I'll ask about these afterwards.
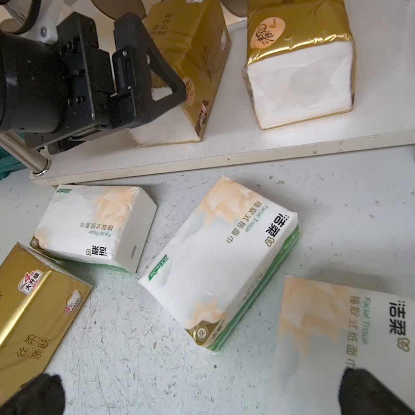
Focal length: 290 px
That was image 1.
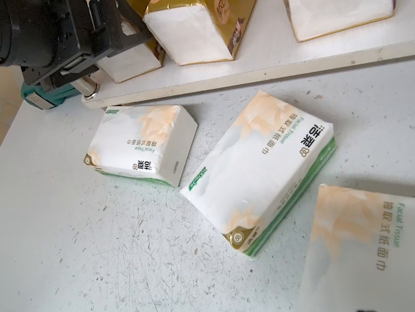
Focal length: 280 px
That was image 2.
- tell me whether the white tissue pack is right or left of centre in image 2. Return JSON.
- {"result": "left"}
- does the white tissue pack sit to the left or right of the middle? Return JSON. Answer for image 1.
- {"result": "right"}
